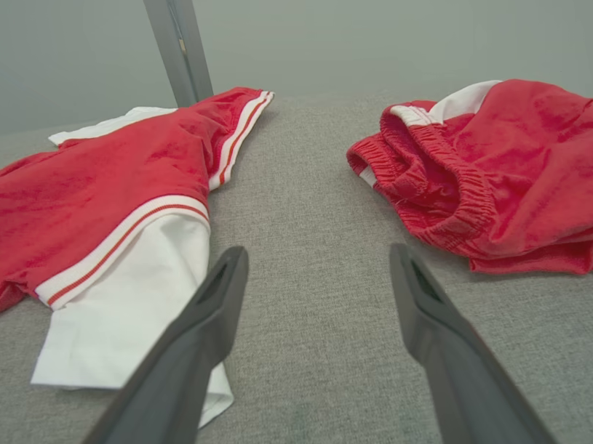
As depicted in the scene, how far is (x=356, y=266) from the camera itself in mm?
211

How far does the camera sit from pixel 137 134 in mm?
262

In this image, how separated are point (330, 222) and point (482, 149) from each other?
11.0 cm

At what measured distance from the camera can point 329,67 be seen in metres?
0.701

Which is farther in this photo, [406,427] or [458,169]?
[458,169]

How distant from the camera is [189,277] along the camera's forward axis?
0.189m

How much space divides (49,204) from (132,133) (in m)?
0.074

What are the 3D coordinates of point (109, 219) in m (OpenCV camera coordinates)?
(-0.110, -0.001, 0.212)

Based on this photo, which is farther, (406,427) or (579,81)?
(579,81)

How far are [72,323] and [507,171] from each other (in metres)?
0.261

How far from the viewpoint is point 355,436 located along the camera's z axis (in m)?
0.150

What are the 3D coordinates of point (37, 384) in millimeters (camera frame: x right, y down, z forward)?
(-117, 73, 160)

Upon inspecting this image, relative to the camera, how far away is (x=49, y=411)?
0.534ft

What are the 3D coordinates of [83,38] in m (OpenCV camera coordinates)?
(-0.367, -0.316, 0.617)

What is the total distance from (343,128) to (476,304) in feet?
0.683

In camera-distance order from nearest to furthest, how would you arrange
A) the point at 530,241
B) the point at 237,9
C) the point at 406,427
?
the point at 406,427, the point at 530,241, the point at 237,9

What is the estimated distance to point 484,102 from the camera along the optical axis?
25.3cm

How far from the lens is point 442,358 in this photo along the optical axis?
7.3cm

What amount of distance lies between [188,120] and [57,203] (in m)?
0.107

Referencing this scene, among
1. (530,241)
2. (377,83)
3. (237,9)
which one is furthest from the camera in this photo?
(377,83)

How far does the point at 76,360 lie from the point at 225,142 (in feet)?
0.623

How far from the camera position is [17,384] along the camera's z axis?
6.76 inches

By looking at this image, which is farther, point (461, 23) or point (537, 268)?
point (461, 23)
